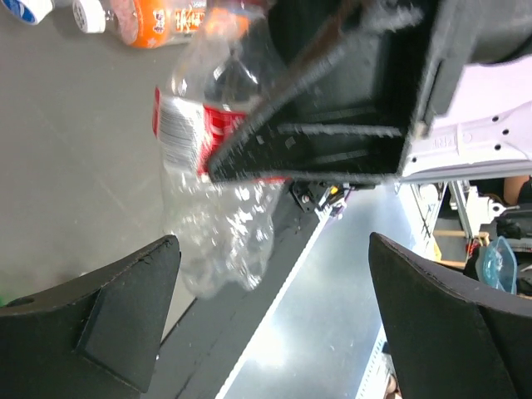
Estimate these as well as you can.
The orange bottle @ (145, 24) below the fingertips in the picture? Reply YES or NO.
NO.

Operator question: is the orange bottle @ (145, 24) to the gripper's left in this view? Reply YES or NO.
YES.

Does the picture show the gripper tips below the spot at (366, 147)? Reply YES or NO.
YES.

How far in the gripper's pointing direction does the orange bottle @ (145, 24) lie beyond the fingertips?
0.265 metres.

